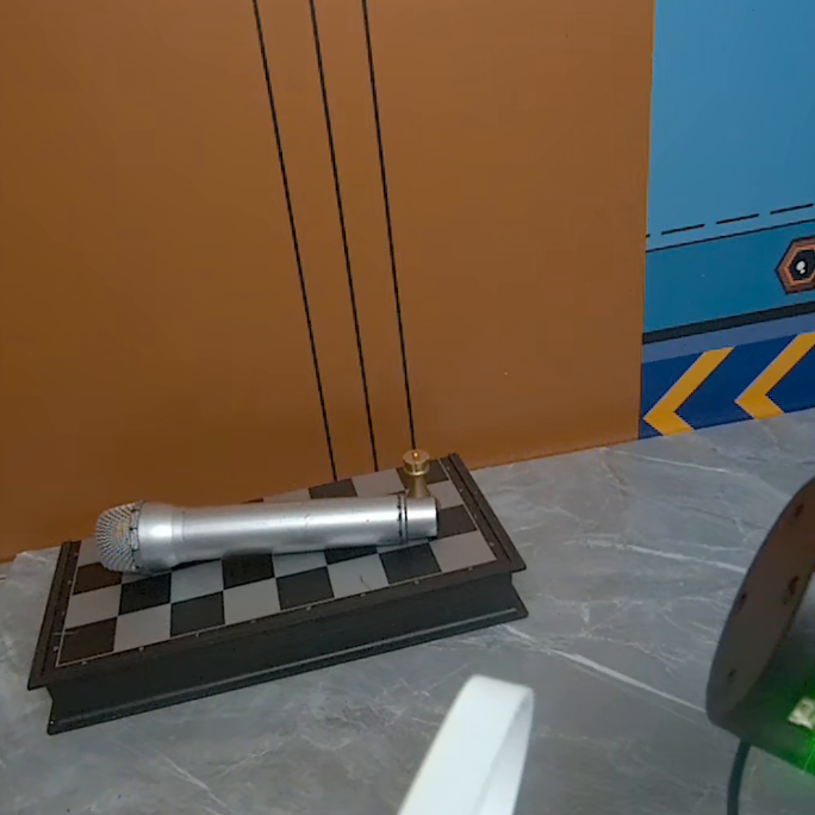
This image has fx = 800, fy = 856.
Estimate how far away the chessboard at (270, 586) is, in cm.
52.3
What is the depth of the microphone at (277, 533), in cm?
53.3
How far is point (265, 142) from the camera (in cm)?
57.9
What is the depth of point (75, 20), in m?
0.53
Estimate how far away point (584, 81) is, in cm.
58.0
